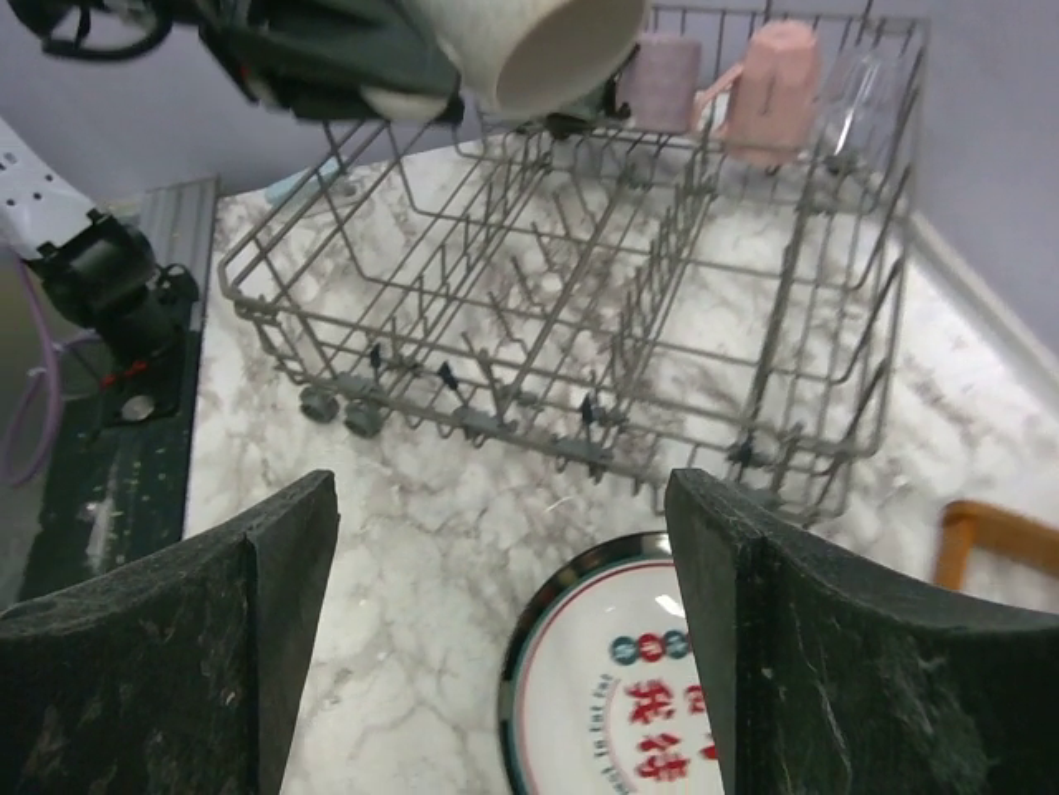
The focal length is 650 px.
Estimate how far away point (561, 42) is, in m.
0.27
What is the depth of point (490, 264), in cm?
68.4
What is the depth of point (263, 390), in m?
0.61
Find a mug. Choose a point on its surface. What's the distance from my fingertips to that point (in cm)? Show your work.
Where the fingertips would meet: at (502, 480), depth: about 14.9 cm
Mug: at (659, 78), depth: about 62.2 cm
Ahead = object depth - fingertip depth = 62.2 - 14.9 = 47.3 cm
Right of the fingertips: about 12.9 cm
Down from the fingertips: about -32.7 cm
Straight-line distance = sqrt(ahead^2 + right^2 + down^2) = sqrt(47.3^2 + 12.9^2 + (-32.7)^2) = 58.9 cm
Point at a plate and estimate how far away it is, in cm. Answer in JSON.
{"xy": [601, 708], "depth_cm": 39.4}
